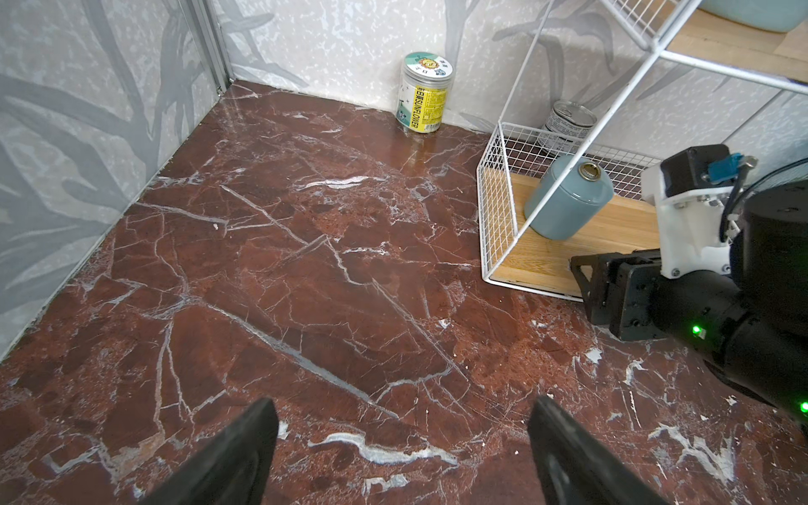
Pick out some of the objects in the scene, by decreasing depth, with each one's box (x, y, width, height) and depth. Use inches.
- yellow labeled can: [396, 52, 57, 81], 16.6 in
- blue-gray canister: [524, 155, 90, 85], 12.7 in

